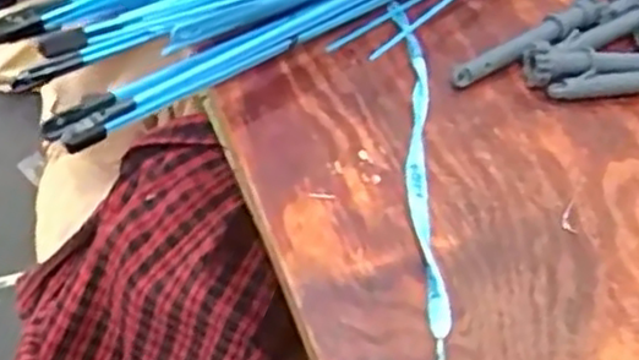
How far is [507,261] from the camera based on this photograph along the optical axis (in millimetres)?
335

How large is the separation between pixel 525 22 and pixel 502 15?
13mm

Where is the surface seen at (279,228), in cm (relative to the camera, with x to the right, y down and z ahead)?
(-1.7, 2.0, 33.9)

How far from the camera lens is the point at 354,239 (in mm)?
337

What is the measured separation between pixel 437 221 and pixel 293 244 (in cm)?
6.3

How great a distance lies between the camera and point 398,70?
40.8 cm

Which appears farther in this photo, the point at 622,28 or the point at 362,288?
the point at 622,28

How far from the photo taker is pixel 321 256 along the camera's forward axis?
0.330 m

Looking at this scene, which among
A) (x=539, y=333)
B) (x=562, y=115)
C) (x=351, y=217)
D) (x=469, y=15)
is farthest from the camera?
(x=469, y=15)

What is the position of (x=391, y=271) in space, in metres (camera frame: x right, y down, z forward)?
(0.029, 0.037, 0.328)

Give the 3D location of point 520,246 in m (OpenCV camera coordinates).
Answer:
(0.084, 0.028, 0.340)

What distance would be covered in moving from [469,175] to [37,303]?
67.3 centimetres

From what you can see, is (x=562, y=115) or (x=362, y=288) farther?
(x=562, y=115)

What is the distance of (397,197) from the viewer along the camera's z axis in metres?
0.352

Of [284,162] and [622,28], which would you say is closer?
[284,162]

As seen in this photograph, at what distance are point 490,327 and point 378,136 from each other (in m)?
0.108

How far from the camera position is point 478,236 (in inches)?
13.48

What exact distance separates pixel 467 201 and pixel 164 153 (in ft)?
1.332

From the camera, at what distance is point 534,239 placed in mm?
343

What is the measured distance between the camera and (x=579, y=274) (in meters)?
0.332

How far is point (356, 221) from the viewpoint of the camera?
13.55 inches

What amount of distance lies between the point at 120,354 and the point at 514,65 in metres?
0.437

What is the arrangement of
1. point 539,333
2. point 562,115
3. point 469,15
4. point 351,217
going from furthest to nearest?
point 469,15, point 562,115, point 351,217, point 539,333
